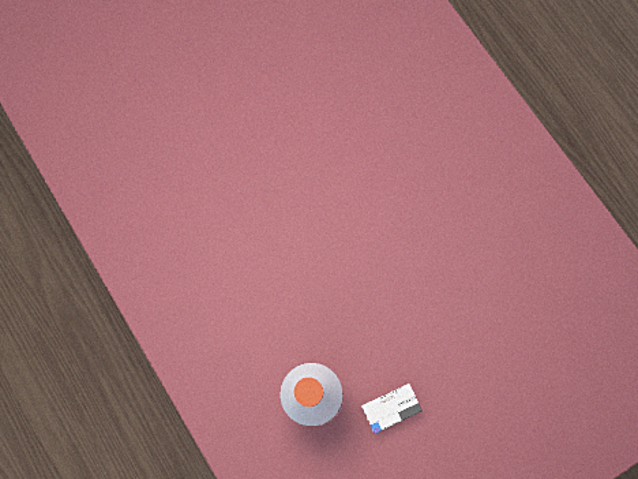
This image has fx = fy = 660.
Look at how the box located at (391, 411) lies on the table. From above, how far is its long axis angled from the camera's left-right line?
24°

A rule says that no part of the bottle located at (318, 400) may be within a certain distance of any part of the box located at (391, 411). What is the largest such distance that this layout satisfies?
24 mm

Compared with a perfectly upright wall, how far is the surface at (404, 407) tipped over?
90°

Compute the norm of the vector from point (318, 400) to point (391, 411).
185 mm

